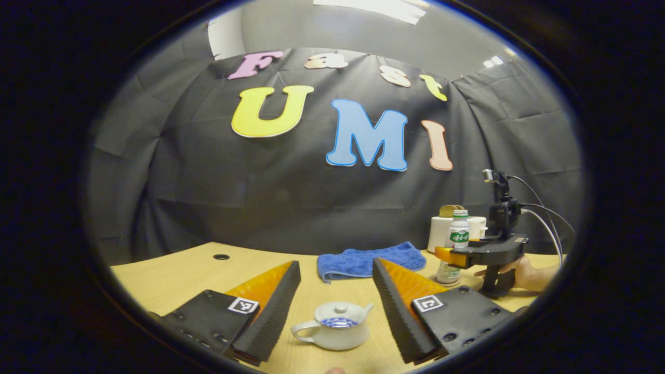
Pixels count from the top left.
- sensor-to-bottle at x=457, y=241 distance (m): 0.280
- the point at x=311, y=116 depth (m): 0.605
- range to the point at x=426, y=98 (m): 0.711
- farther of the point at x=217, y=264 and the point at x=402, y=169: point at x=402, y=169
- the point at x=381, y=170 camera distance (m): 0.635
